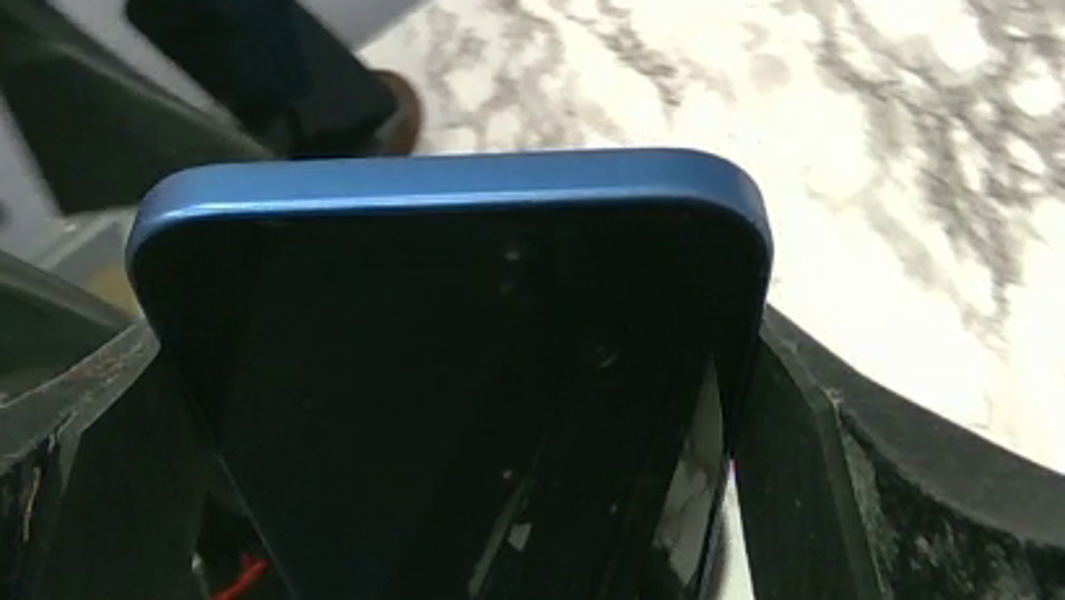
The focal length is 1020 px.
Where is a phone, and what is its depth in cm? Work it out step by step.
Pixel: (463, 372)
Edge pixels: (209, 429), (733, 411)
Apparent size = √((733 − 209)² + (429 − 411)²) = 524 px
True size ≈ 6.7 cm
Depth = focal length × true size / apparent size = 1020 × 6.7 / 524 = 13.0 cm
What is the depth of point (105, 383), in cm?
11.1
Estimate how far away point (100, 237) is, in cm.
70.5
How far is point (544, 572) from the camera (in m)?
0.15
